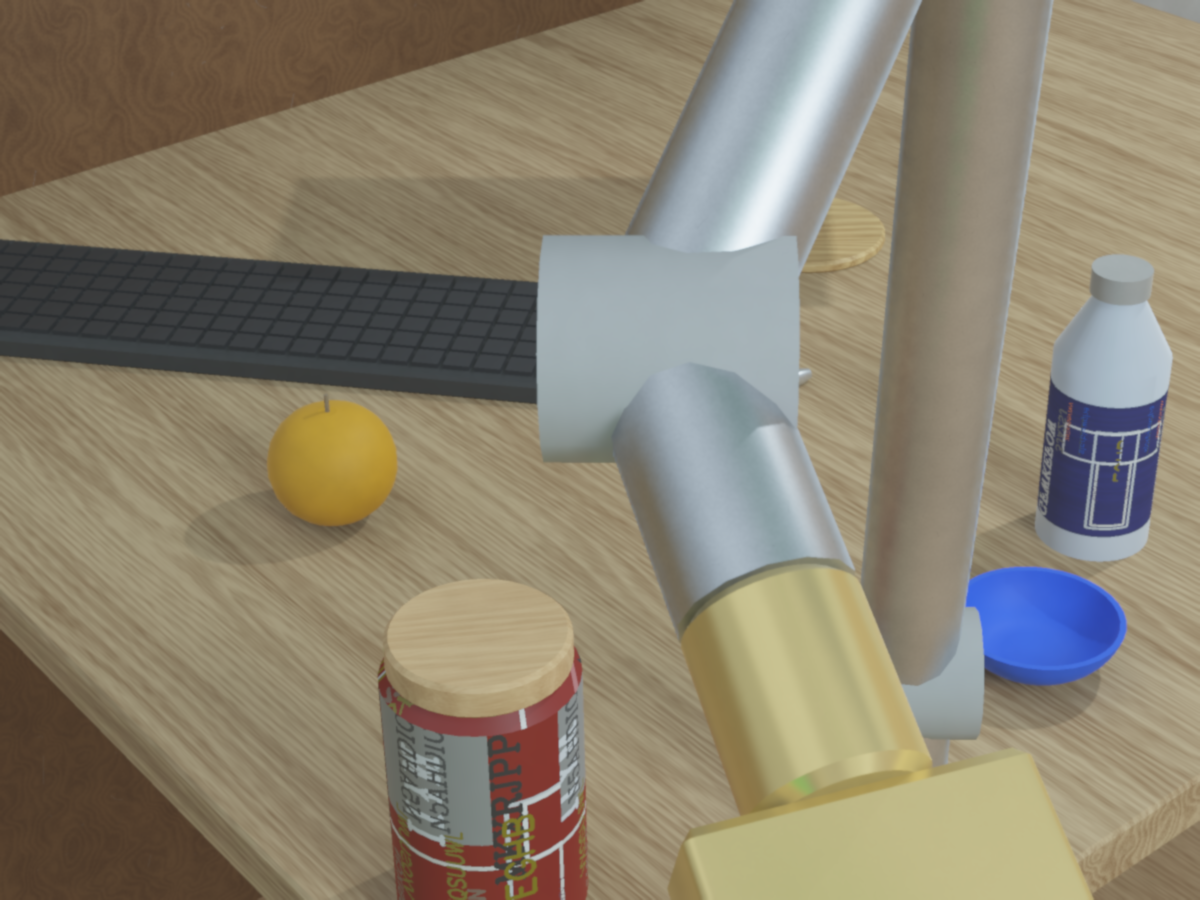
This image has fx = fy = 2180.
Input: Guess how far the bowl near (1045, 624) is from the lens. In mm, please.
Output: about 1078 mm
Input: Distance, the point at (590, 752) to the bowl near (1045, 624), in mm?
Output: about 241 mm
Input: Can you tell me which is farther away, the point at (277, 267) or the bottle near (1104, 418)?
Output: the point at (277, 267)
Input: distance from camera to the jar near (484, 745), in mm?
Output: about 833 mm
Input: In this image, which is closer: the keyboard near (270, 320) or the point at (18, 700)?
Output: the keyboard near (270, 320)
